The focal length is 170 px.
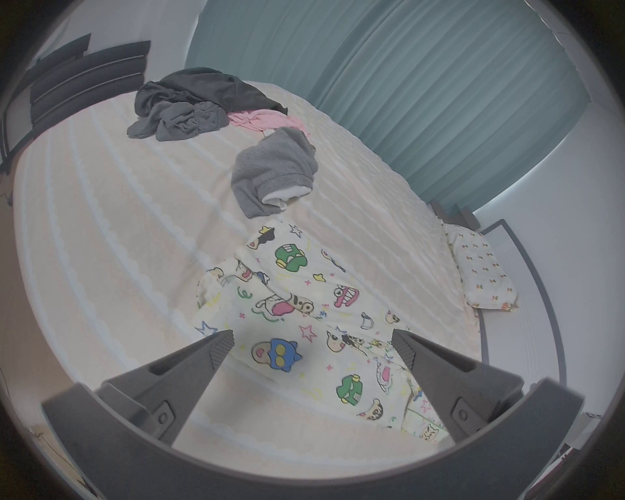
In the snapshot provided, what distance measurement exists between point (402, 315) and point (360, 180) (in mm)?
468

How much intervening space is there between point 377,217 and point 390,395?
1.509 feet

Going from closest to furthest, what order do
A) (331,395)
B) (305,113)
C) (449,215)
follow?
1. (331,395)
2. (305,113)
3. (449,215)

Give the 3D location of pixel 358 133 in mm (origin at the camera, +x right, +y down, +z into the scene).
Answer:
(384, -947, 1177)

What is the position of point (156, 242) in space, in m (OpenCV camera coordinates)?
(-0.205, -0.010, 0.174)

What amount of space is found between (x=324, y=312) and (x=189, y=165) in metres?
0.35

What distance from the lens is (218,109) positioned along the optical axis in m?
0.32

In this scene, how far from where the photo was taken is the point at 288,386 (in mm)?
171

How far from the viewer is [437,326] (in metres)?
0.40

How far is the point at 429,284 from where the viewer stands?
19.37 inches

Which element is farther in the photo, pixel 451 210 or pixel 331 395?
pixel 451 210

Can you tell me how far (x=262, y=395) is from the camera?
6.08 inches

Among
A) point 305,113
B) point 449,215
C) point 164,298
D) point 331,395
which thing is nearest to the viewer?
point 164,298

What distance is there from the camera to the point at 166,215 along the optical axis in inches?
7.74

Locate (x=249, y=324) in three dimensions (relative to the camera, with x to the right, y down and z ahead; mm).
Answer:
(-72, 86, 180)

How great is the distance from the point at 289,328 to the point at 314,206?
0.26m

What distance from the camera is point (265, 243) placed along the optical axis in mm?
247

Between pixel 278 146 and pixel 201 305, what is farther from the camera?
pixel 278 146

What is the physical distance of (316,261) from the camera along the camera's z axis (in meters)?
0.27

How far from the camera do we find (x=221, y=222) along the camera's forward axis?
0.24 metres

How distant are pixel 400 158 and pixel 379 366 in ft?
4.95

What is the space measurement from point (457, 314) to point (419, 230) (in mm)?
399

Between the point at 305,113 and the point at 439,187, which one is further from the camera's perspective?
the point at 439,187
